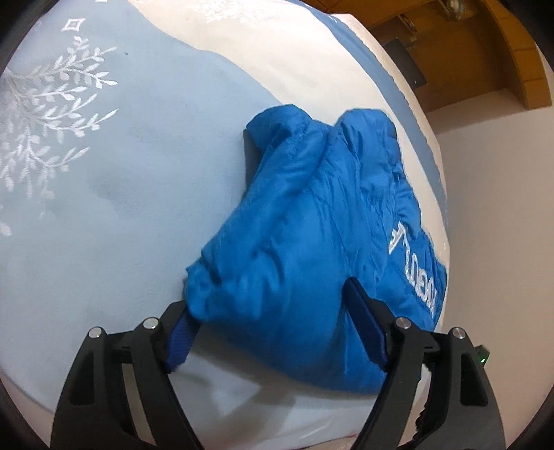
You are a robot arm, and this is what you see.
Prompt: From where this photo was taken, how far away is point [219, 65], in meters? Answer in a sentence.
Response: From where the picture was taken, point [219, 65] is about 0.152m away.

Prompt: Report the depth value at the point at [312, 222]. In meters, please. Answer in a sentence.
Response: The depth of the point at [312, 222] is 0.102m.

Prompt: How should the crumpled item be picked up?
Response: Pinch one of its raised folds gently and lift slowly, since it looks soft and may shift or unfold.

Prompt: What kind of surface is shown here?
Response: It is a pale blue-grey surface with a white leafy pattern and a light border with a stripe.

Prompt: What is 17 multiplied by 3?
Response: It is 51

Prompt: Depth reading at point [122, 298], in meters? Answer in a sentence.
Response: The distance from the camera to point [122, 298] comes out to 0.093m.

Prompt: Estimate the camera's range to point [445, 163]. In meters, please. Answer in a sentence.
Response: The camera is separated from point [445, 163] by 1.415m.

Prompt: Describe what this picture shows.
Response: A crumpled bright blue item with white lettering lies on a pale blue-grey patterned surface, with black gripper fingers at the bottom of the view.

